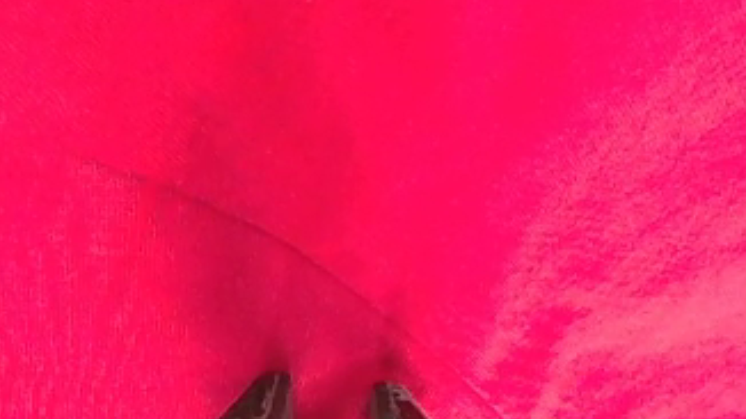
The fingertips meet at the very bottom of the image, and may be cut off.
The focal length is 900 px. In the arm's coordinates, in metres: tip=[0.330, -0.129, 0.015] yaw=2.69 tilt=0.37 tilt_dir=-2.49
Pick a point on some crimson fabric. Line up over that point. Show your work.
Crimson fabric: at (72, 78)
Spot straight below the gripper: (330, 403)
Gap right in the image ~ -0.035 m
Gap up in the image ~ 0.055 m
Image right, in the arm's axes = (cos(yaw), sin(yaw)) = (cos(2.69), sin(2.69)) = (-0.900, 0.436)
Image up, in the arm's axes = (-sin(yaw), cos(yaw)) = (-0.436, -0.900)
Move = gap right * image right + gap up * image up = -0.035 * (-0.900, 0.436) + 0.055 * (-0.436, -0.900) = (0.008, -0.065) m
Goal = tip + move = (0.330, -0.129) + (0.008, -0.065) = (0.338, -0.194) m
Length of the move = sqrt(0.008**2 + (-0.065)**2) = 0.065 m
Lined up to begin with (within 0.02 m)? 0.065 >= 0.02, so no
